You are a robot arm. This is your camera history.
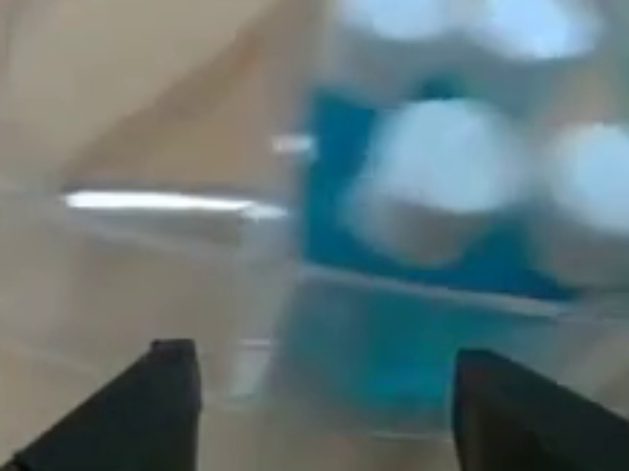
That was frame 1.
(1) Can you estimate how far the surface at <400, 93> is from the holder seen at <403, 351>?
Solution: 0.051 m
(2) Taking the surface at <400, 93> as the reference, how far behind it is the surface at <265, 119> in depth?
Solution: 0.091 m
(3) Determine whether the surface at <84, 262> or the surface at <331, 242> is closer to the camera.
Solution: The surface at <331, 242>
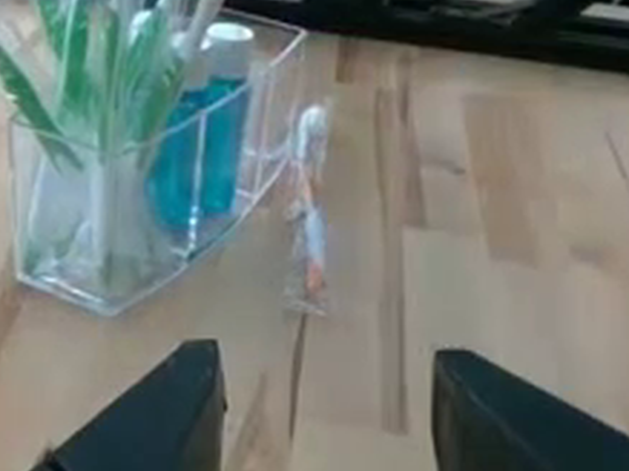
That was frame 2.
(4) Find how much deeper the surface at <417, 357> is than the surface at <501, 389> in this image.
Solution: 0.237 m
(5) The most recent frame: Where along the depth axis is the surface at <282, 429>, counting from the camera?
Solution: 0.292 m
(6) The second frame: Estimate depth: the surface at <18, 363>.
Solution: 0.300 m
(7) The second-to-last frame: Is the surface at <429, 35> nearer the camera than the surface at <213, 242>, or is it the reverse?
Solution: The surface at <429, 35>
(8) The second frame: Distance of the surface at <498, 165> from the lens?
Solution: 0.447 m
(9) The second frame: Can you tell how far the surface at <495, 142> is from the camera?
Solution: 0.467 m
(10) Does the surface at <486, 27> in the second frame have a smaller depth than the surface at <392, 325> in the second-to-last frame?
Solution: No
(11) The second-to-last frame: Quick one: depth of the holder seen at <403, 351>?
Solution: 0.188 m
